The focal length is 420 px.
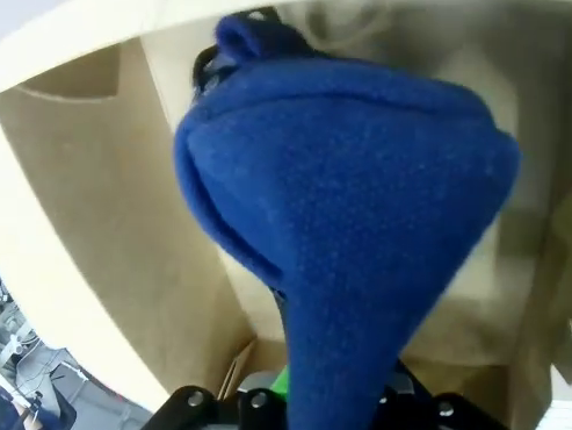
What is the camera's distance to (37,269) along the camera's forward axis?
197mm

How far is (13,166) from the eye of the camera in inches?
5.38

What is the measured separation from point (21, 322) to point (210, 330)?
1920 millimetres

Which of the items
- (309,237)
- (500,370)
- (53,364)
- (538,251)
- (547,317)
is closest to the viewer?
(309,237)

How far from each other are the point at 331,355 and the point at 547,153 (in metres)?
0.131

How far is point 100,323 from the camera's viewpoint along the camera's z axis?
7.39 inches

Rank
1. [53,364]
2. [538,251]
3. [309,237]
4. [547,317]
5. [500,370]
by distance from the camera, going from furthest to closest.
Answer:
1. [53,364]
2. [500,370]
3. [538,251]
4. [547,317]
5. [309,237]

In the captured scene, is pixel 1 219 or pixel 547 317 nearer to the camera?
pixel 547 317

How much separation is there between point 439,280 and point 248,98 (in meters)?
0.050

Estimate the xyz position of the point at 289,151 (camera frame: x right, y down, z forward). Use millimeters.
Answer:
(1, -11, 73)

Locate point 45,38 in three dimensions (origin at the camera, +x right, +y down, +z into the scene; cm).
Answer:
(-6.4, -4.7, 9.1)

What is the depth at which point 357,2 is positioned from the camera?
0.458 ft

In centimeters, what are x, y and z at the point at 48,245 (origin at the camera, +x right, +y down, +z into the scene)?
(-10.5, 1.2, 16.4)

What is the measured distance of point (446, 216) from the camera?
0.071 m

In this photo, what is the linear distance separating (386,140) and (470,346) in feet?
0.685

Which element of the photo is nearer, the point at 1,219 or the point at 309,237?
the point at 309,237

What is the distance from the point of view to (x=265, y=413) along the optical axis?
0.101 metres

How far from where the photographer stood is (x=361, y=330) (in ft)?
0.252

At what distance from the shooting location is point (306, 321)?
78 millimetres

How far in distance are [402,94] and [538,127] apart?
10.8 centimetres

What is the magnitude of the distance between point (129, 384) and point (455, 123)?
24.6cm

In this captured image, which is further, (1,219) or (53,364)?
(53,364)

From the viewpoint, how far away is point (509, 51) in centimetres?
13.1
